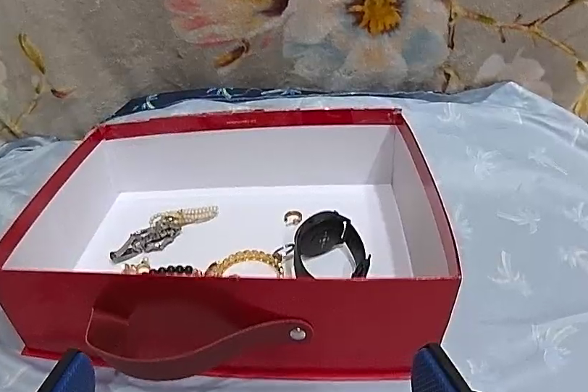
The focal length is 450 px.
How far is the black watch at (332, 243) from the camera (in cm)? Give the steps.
Real size ≈ 6.0 cm
Opposite edges: (295, 243), (363, 244)
Size in pixels = √((363 − 295)² + (244 − 243)²) = 68 px
Depth = focal length × real size ÷ size in pixels = 450 × 6.0 ÷ 68 = 39.7 cm
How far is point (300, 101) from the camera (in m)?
0.550
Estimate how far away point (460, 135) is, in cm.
50.2
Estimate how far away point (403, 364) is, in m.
0.288
